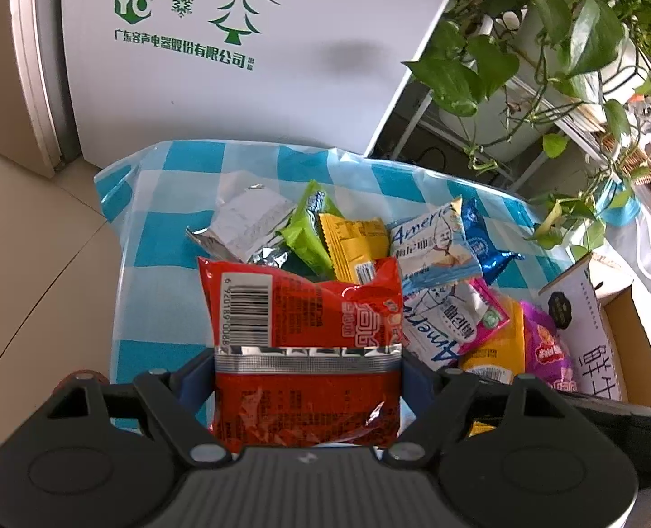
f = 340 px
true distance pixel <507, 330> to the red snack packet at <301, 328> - 18.1 cm
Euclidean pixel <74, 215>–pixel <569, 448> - 70.2 cm
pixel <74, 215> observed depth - 50.1 cm
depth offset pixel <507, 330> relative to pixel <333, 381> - 10.3 cm
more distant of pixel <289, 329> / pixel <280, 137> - pixel <280, 137>
